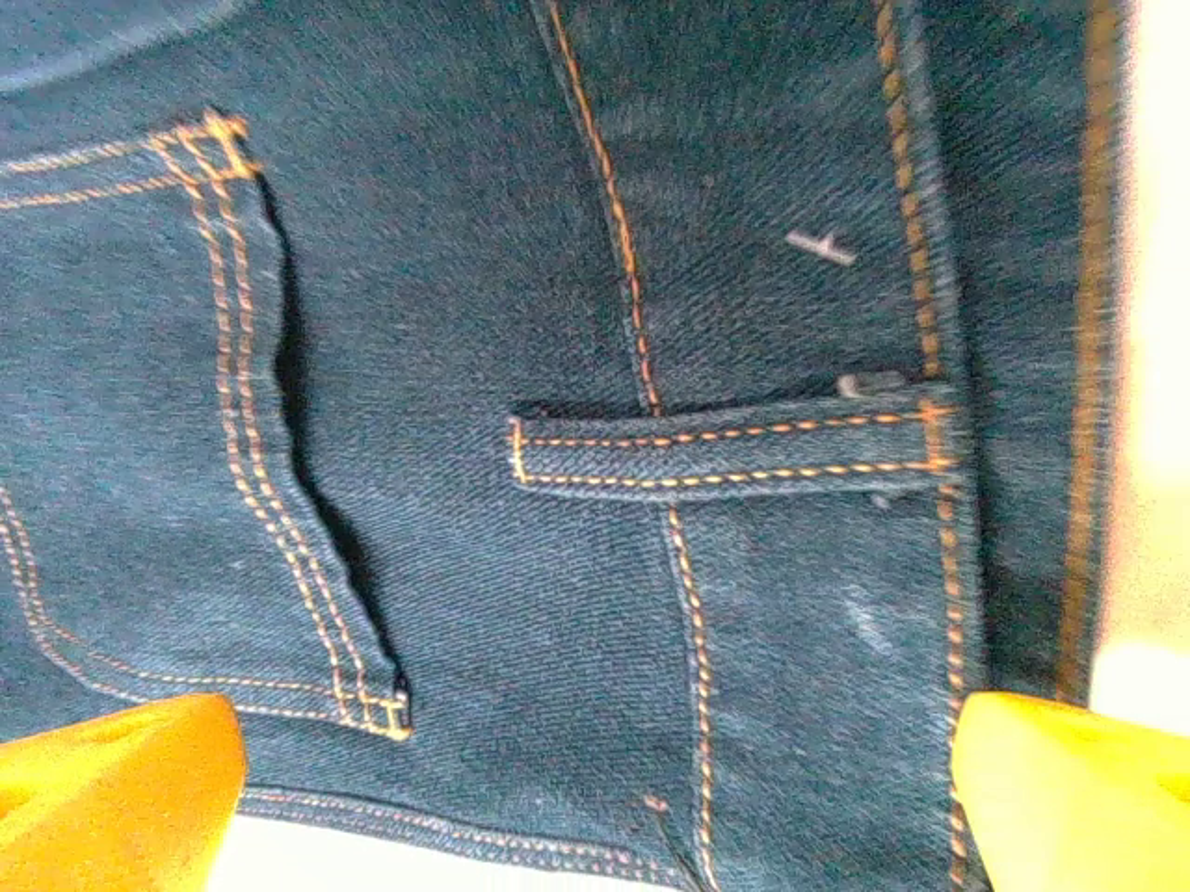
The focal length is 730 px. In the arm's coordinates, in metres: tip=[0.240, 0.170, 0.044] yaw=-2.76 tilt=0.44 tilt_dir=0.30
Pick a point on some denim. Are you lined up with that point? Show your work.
Denim: at (436, 432)
Spot straight below the gripper: (688, 586)
Gap right in the image ≈ -0.048 m
Gap up in the image ≈ 0.020 m
Image right, in the arm's axes = (cos(yaw), sin(yaw)) = (cos(-2.76), sin(-2.76)) = (-0.928, -0.372)
Image up, in the arm's axes = (-sin(yaw), cos(yaw)) = (0.372, -0.928)
Move = gap right · image right + gap up · image up = -0.048 · (-0.928, -0.372) + 0.020 · (0.372, -0.928) = (0.052, -0.001) m
Goal = tip + move = (0.240, 0.170) + (0.052, -0.001) = (0.292, 0.169) m
Distance to move = √(0.052² + (-0.001)²) = 0.052 m
Lined up (within 0.02 m)? 0.052 ≥ 0.02, so no
